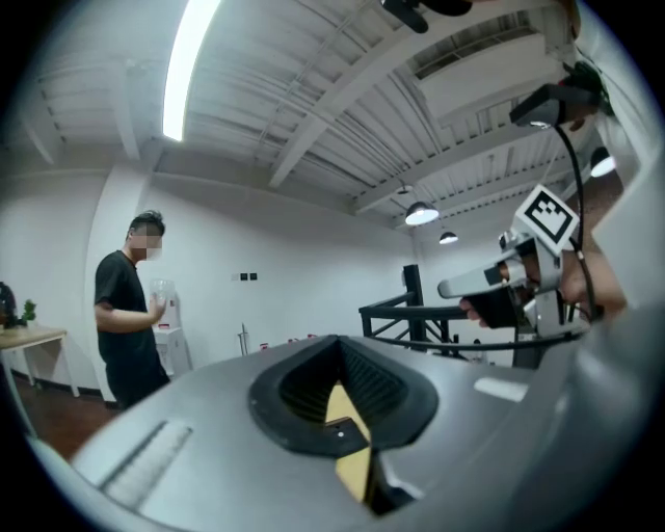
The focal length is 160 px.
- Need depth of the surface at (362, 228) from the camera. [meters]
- 3.26 meters
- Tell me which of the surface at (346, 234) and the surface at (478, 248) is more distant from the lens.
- the surface at (478, 248)
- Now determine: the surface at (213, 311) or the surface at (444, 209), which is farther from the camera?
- the surface at (444, 209)
